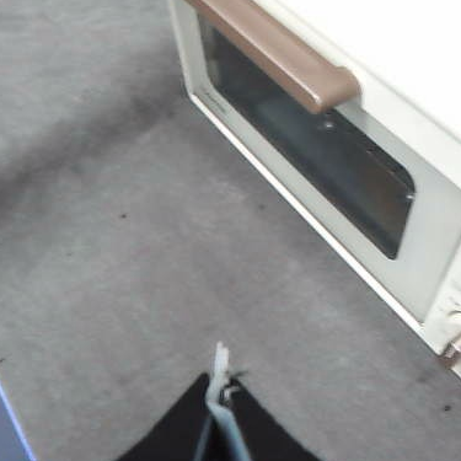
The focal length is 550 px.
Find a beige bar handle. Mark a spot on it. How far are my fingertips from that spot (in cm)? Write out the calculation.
Where the fingertips would meet: at (218, 386), depth ≈ 13.4 cm
Beige bar handle: at (320, 84), depth ≈ 26.6 cm
Ahead = object depth - fingertip depth = 26.6 - 13.4 = 13.2 cm
Right of the fingertips ≈ 4.9 cm
Down from the fingertips ≈ -12.0 cm
Total distance = √(ahead² + right² + down²) = √(13.2² + 4.9² + (-12.0)²) = 18.5 cm
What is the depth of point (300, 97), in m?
0.272
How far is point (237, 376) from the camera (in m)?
0.409
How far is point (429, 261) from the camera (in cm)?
31.7
